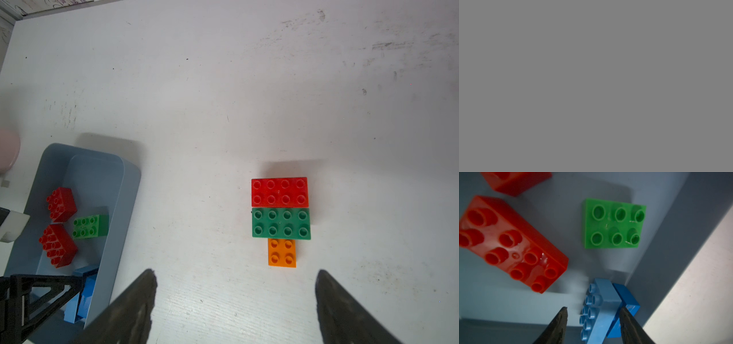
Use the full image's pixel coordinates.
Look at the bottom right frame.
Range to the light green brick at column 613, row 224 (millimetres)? 71
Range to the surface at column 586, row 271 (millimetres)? 109
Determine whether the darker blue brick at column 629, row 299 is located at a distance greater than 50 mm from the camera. Yes.
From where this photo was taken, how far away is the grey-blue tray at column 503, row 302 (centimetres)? 10.2
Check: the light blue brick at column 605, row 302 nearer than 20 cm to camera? Yes.
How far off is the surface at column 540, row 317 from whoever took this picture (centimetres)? 11.9
